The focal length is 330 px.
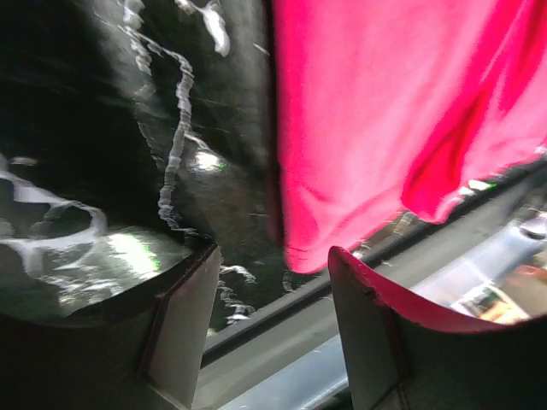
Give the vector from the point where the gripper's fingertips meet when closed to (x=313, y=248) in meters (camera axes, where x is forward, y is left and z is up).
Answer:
(0.021, -0.021, -0.001)

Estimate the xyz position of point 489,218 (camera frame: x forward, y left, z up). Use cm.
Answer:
(35.8, -23.2, -1.1)

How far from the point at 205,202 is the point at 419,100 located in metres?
0.099

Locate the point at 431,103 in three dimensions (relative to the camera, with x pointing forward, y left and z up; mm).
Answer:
(147, -69, 46)

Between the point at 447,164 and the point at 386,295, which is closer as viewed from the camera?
the point at 386,295

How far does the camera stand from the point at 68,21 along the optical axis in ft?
0.228

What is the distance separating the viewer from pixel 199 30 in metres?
0.084

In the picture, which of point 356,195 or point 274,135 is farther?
point 356,195

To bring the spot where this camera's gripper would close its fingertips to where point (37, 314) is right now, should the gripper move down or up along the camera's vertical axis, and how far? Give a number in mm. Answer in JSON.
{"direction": "down", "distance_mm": 21}

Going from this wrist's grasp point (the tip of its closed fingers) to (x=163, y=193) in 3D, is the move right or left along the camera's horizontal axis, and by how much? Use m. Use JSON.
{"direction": "left", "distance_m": 0.036}

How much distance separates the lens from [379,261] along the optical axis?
28.2 cm

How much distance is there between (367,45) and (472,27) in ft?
0.171

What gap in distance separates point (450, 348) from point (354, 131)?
0.329 ft

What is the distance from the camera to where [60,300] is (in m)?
0.125

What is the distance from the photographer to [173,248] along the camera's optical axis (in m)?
0.137

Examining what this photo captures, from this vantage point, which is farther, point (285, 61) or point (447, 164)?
point (447, 164)

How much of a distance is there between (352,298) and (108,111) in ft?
0.289

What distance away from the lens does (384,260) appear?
285mm

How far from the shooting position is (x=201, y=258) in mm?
122

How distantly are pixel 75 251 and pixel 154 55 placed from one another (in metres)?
0.071

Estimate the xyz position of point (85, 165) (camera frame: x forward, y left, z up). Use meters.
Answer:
(0.093, 0.053, 0.012)

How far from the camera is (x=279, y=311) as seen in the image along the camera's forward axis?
249 mm

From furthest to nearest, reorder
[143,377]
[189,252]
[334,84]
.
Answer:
[189,252], [334,84], [143,377]

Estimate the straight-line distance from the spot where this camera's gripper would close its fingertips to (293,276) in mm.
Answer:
71

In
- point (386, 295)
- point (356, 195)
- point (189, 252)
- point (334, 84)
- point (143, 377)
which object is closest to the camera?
point (143, 377)

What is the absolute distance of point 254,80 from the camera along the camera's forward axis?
0.335 ft
